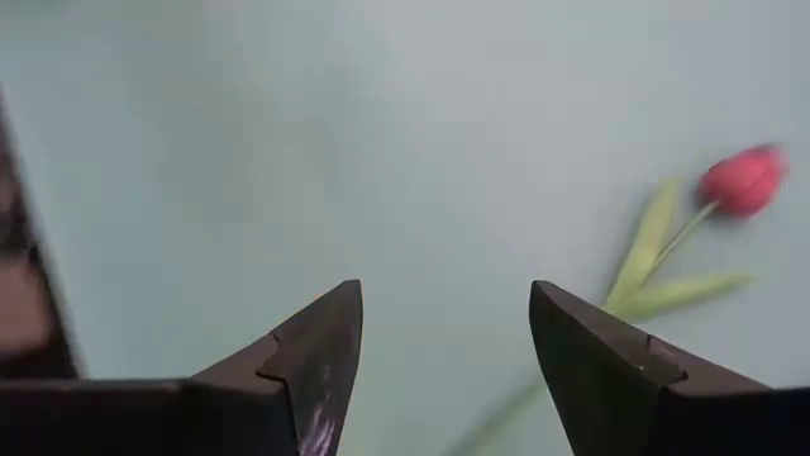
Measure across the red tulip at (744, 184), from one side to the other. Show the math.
Actual size ≈ 3.6 cm
Edges: (731, 157), (758, 211)
Size in the image = √((758 - 731)² + (211 - 157)²) = 60 px
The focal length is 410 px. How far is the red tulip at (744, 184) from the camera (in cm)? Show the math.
Depth = focal length · actual size / size in the image = 410 · 3.6 / 60 = 24.6 cm
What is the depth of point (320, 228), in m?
0.317
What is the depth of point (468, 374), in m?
0.268
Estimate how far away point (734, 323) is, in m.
0.237
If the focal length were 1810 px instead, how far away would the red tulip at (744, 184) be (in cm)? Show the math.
Depth = focal length · actual size / size in the image = 1810 · 3.6 / 60 = 108.6 cm
